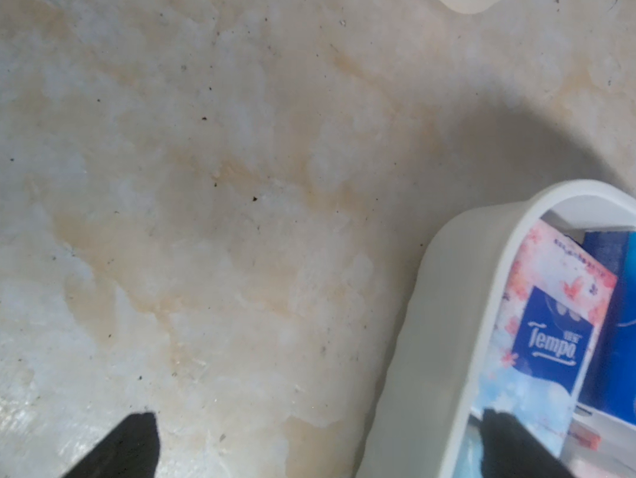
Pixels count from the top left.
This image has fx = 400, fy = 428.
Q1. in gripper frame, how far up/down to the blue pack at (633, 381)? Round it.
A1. Shift 5 cm down.

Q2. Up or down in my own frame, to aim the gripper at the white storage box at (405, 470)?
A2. It's down in the gripper's frame.

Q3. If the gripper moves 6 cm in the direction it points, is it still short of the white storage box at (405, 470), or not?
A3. No

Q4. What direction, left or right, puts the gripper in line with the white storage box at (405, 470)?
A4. Right for the white storage box at (405, 470).

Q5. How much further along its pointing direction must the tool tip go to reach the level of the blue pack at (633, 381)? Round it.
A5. 5 cm forward.

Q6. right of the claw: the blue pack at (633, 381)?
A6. Yes

